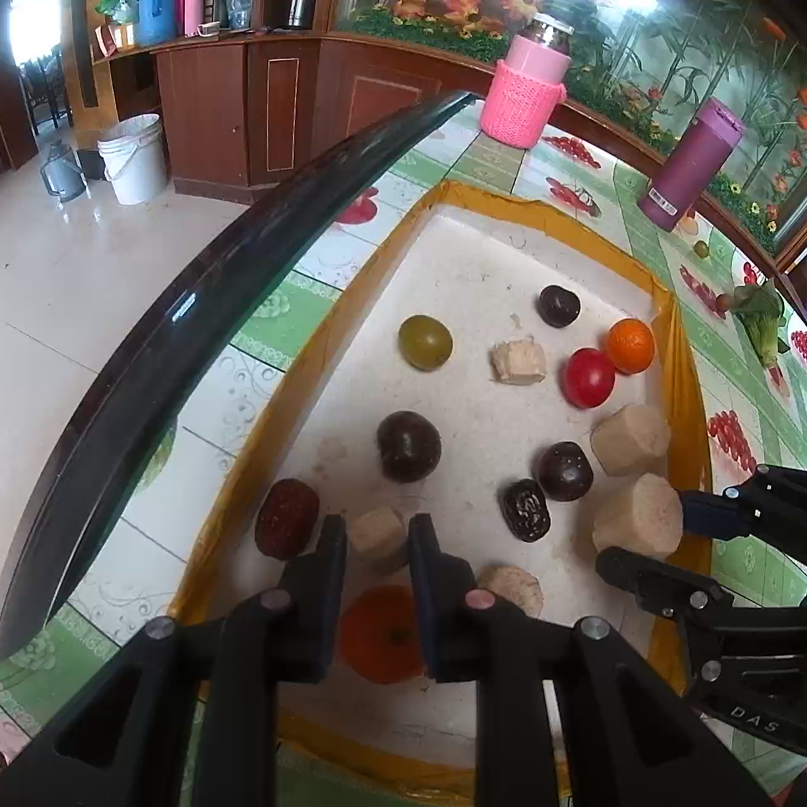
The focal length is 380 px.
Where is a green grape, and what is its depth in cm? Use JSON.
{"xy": [426, 342], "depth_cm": 16.4}
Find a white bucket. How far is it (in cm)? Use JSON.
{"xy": [133, 159], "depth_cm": 103.8}
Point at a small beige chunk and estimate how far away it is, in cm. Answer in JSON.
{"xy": [378, 536], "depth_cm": 11.6}
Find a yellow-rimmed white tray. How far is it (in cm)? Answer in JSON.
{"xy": [682, 348], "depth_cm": 17.8}
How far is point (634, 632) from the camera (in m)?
0.135
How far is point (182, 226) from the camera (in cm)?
121.3
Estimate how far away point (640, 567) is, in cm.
10.7
